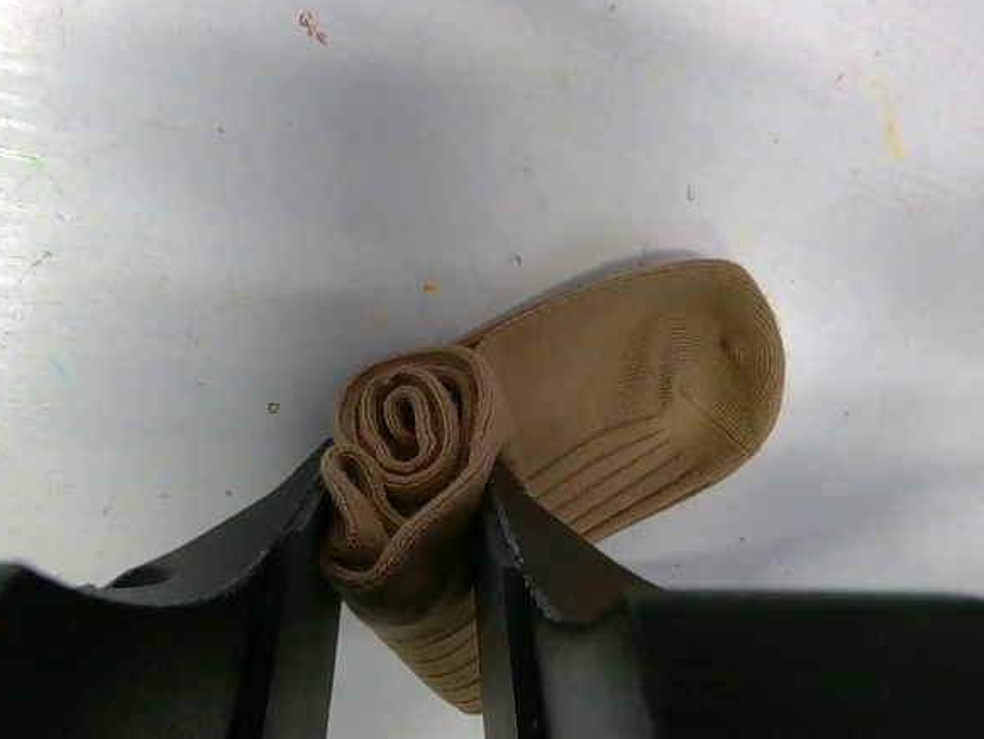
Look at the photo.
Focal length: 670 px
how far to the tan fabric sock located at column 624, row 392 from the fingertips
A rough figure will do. The fingertips are 6cm from the tan fabric sock located at column 624, row 392.
